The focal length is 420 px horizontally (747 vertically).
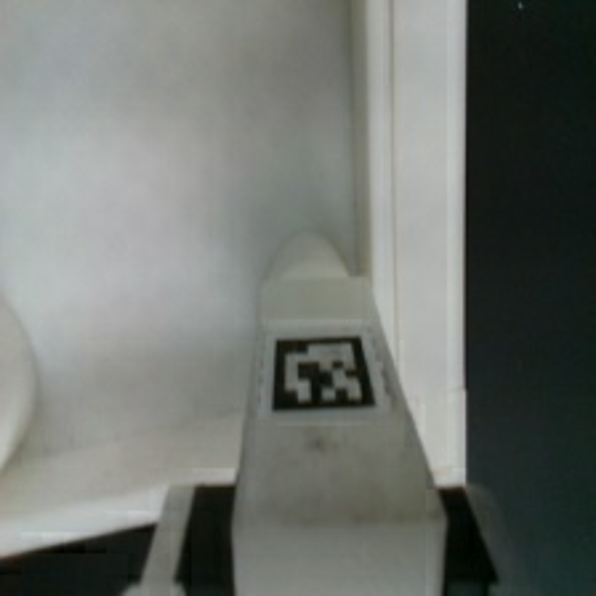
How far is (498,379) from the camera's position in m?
0.16

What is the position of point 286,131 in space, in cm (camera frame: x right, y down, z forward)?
(-0.5, -3.0, 13.8)

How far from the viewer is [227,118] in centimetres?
13.7

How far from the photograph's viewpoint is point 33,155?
0.452ft

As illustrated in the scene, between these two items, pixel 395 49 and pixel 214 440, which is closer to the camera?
pixel 395 49

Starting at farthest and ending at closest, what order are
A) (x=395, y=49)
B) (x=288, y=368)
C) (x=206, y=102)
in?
(x=206, y=102) → (x=395, y=49) → (x=288, y=368)

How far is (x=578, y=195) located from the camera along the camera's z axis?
149mm

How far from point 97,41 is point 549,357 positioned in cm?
16.9

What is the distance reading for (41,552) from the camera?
0.16 meters

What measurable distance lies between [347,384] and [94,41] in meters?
0.11

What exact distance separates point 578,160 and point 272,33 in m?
0.11

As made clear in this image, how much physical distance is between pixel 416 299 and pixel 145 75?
0.09 meters

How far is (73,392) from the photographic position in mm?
149

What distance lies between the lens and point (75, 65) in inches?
5.27

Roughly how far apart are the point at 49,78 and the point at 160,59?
36 millimetres

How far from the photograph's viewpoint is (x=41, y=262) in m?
0.14

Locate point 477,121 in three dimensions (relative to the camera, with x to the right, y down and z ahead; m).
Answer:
(0.060, -0.033, 0.144)

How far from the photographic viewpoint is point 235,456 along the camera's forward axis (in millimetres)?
135

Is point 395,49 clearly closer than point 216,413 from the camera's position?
Yes

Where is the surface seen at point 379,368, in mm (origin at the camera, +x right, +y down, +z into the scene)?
(15, 8, 80)

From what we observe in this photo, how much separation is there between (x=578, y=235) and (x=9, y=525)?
198 mm

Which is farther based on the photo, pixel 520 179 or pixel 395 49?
pixel 520 179

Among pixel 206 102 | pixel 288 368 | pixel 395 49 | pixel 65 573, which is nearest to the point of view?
pixel 288 368
